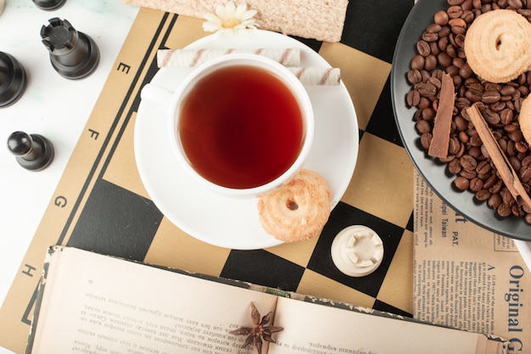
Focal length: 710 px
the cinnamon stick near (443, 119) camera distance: 18.5 inches.
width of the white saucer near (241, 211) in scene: 5.8 inches.
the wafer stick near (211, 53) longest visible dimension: 3.7 inches.
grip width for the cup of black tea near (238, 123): 3.7 inches.
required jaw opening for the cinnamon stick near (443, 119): 0.4 inches.
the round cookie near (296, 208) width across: 2.0 inches.
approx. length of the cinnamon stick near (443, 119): 2.2 inches.
